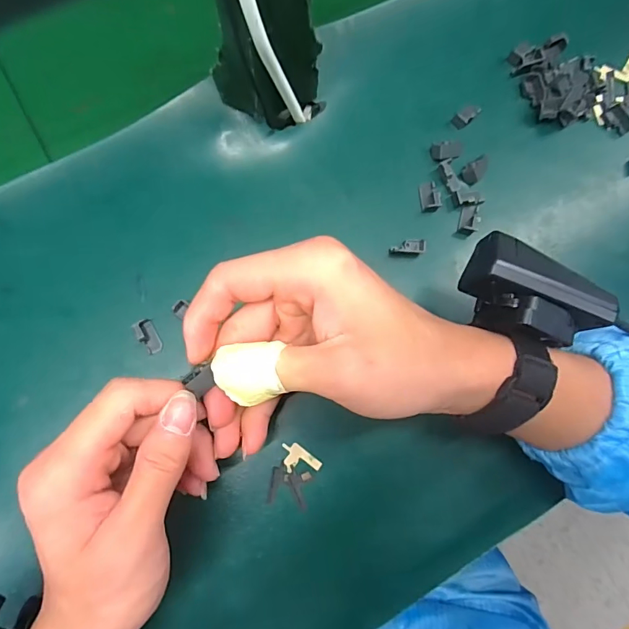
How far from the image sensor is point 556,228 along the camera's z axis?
310 mm

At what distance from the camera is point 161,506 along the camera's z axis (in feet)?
0.58

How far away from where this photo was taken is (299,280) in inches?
7.04

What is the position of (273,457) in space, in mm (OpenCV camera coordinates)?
(-26, 90, 265)

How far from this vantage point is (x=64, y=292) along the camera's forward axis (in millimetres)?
272

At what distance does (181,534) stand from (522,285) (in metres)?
0.24

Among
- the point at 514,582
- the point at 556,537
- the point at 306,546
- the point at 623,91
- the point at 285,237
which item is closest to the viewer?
the point at 306,546

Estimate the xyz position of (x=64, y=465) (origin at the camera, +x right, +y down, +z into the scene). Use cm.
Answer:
(-10.0, 6.0, 16.5)

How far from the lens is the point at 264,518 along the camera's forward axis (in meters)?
0.26

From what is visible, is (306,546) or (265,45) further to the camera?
(306,546)

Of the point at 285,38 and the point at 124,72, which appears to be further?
the point at 124,72

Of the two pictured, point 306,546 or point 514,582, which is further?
point 514,582

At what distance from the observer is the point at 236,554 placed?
25.4 centimetres

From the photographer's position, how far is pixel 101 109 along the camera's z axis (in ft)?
1.05

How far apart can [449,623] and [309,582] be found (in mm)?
220

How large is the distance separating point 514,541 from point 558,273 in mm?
970

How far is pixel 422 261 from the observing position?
301 millimetres

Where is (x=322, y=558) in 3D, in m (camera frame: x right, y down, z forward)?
(0.004, 0.149, 0.257)

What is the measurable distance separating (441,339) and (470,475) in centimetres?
12.6

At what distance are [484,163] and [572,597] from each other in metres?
1.07

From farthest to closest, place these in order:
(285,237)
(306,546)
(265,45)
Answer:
(285,237)
(306,546)
(265,45)

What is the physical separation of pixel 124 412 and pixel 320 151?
0.22 metres

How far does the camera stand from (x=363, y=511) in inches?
10.45
